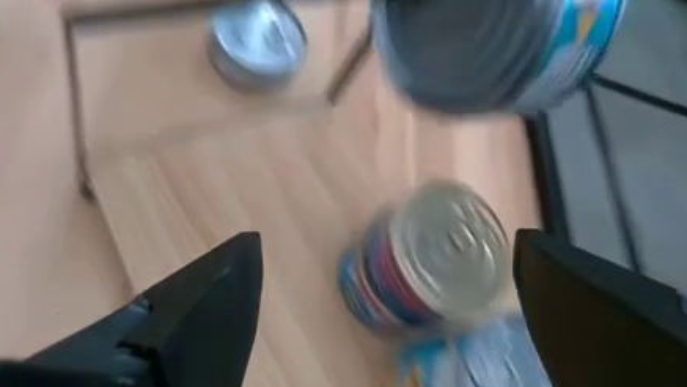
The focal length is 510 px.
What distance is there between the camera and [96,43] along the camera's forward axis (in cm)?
40.7

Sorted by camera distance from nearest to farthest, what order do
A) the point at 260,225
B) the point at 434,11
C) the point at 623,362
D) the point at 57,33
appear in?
the point at 623,362 → the point at 434,11 → the point at 260,225 → the point at 57,33

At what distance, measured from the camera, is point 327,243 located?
372mm

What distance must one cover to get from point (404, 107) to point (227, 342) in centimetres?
45.4

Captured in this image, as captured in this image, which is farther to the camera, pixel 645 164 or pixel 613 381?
pixel 645 164

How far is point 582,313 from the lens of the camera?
0.083m

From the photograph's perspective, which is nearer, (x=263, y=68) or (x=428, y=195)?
(x=428, y=195)

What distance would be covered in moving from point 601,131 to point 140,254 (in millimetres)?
2185

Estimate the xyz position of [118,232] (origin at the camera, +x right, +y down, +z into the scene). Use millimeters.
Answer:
(-139, 24, 316)

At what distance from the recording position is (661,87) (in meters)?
2.452

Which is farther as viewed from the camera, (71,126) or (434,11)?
(71,126)

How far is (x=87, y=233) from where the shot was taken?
0.348 meters

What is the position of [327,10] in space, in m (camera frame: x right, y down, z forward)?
(-0.017, -0.193, 0.531)

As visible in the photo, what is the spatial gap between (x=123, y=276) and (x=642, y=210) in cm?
212.2

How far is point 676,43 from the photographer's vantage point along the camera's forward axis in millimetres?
2704

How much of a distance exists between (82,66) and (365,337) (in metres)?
0.298

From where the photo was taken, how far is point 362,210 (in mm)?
394

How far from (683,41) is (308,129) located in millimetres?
3088

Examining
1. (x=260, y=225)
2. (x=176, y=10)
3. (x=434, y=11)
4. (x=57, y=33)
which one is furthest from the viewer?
(x=176, y=10)

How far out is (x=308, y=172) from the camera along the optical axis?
38.9cm

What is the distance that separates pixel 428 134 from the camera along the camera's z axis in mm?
516

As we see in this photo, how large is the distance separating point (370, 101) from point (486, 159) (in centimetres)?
13.7

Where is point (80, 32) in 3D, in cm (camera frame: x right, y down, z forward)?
(-21.3, -13.1, 40.5)
